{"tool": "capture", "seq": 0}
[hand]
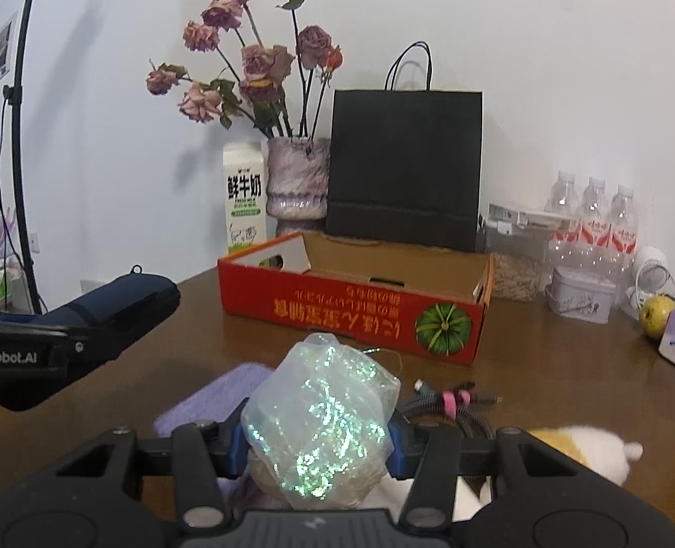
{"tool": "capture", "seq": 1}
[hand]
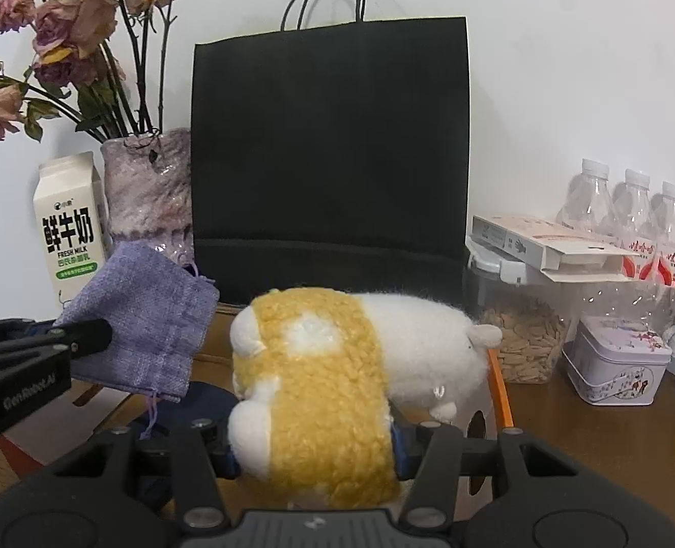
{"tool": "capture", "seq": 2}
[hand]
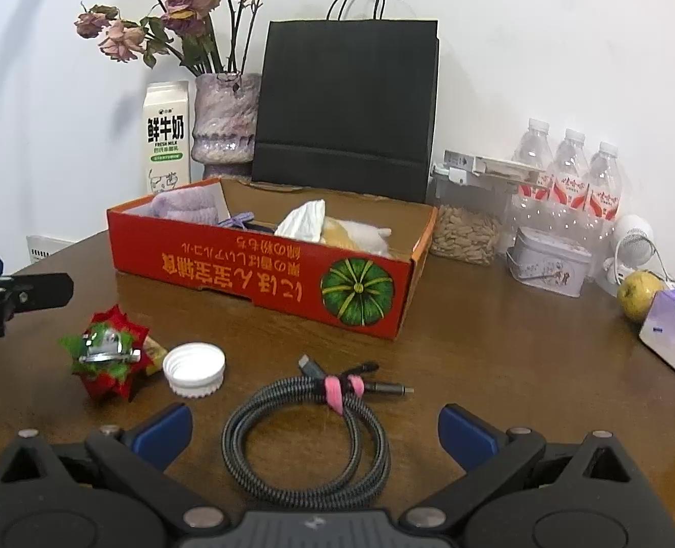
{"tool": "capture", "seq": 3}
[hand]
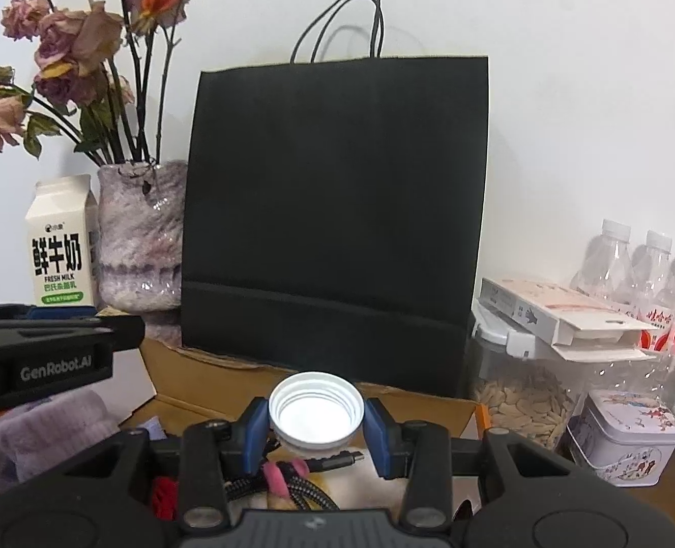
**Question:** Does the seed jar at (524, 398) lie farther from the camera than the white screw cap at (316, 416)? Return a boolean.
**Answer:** True

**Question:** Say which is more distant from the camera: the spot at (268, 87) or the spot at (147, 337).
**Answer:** The spot at (147, 337).

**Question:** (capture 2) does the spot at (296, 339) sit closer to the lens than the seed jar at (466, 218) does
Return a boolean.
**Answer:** True

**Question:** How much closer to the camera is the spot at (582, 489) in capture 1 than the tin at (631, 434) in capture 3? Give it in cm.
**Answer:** 17.2 centimeters.

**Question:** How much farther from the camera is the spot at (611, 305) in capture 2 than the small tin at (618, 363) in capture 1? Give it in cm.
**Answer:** 15.9 centimeters.

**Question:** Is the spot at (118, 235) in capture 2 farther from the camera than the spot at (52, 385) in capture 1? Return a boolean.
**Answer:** True

